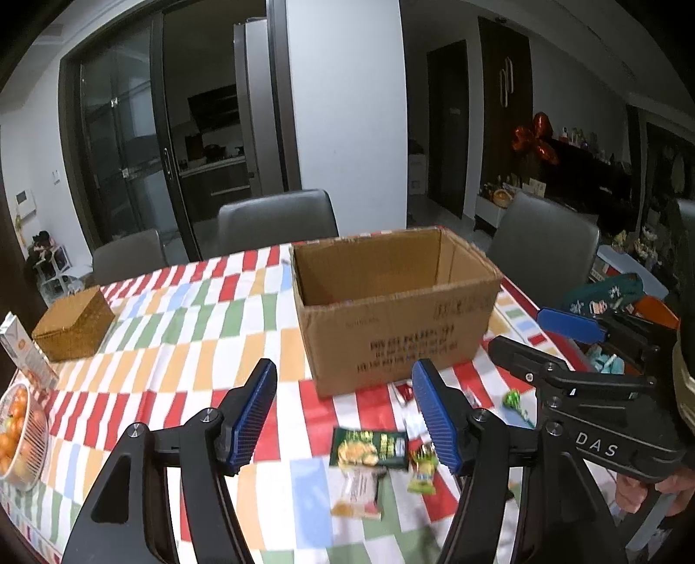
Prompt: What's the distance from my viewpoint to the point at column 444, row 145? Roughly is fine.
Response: 9ft.

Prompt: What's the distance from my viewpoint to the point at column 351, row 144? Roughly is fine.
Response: 4ft.

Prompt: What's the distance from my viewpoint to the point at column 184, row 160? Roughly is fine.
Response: 9ft.

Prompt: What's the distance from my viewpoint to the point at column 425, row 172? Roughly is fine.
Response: 11ft.

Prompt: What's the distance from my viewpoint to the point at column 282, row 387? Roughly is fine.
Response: 1ft.

